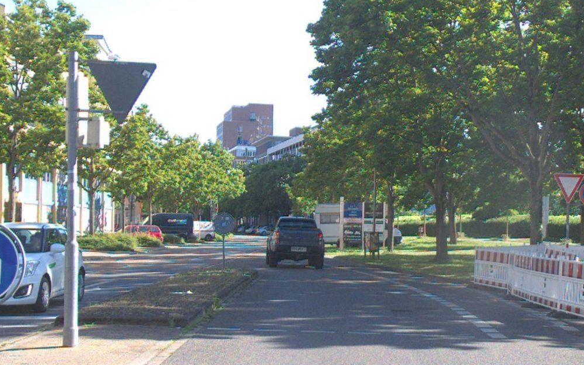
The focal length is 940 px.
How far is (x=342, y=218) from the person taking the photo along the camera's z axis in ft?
189

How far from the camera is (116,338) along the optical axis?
1217cm

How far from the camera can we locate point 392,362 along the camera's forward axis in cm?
1054

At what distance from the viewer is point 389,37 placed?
28311 millimetres

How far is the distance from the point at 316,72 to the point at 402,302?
71.2ft

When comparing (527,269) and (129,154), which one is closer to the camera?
(527,269)

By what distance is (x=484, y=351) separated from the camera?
11.7 m

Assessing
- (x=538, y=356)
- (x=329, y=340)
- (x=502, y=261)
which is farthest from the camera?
(x=502, y=261)

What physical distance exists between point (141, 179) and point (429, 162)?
1245 inches

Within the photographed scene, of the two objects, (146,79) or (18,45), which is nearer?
(146,79)

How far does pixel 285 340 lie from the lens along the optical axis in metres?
12.5

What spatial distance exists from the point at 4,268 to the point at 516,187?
44.7 metres

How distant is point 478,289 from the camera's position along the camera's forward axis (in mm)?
23317

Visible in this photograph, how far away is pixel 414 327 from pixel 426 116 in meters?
23.1

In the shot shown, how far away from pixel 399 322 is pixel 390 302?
338cm

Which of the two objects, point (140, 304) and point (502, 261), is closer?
point (140, 304)

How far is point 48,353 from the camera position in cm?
1076

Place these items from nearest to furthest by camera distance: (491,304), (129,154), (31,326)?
(31,326) → (491,304) → (129,154)

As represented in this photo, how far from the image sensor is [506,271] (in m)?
25.9

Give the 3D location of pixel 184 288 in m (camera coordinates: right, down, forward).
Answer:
(-2.17, 2.05, 19.25)

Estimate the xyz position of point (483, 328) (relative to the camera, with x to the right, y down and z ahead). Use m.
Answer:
(2.99, 2.17, 14.46)

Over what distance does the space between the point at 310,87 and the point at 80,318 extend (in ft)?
87.9

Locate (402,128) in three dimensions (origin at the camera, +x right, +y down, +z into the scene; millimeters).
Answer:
(4157, -1945, 35313)
